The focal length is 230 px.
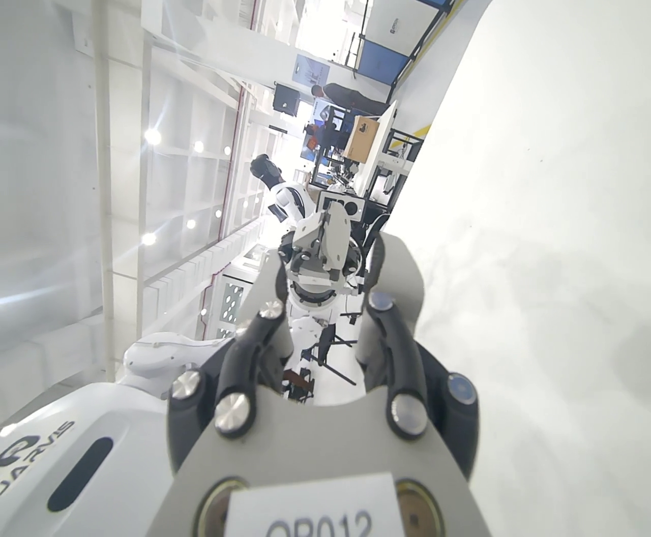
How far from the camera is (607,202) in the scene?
15.3 centimetres

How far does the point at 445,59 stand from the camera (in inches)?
94.29

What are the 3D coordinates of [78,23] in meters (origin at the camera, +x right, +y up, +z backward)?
(-2.943, 2.578, -2.475)

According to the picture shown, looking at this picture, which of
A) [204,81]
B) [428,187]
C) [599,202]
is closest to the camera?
[599,202]

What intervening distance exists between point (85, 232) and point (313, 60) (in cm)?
438.9

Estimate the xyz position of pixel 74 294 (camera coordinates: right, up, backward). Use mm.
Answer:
(-3909, -622, -3312)

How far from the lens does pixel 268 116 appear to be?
15.930 ft

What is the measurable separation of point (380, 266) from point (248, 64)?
15.964 ft

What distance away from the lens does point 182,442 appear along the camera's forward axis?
60mm

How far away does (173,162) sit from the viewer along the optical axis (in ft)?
12.946

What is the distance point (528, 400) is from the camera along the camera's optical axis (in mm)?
162

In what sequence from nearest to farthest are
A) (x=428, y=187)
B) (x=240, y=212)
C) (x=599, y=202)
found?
(x=599, y=202) → (x=428, y=187) → (x=240, y=212)

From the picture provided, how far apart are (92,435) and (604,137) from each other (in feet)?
2.020

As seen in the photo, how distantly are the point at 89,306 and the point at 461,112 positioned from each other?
536.2 centimetres

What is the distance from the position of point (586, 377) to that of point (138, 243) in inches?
186.91

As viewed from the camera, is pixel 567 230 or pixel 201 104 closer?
pixel 567 230

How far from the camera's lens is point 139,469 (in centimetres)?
28.6

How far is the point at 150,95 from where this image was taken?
10.833 ft

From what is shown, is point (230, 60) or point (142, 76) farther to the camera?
point (230, 60)

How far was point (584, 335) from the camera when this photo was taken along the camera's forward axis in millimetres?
144

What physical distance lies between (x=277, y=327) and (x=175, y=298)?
5.361m

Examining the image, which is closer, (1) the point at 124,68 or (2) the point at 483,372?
(2) the point at 483,372

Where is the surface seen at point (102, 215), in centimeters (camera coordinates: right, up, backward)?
(-346.2, 54.0, -330.4)
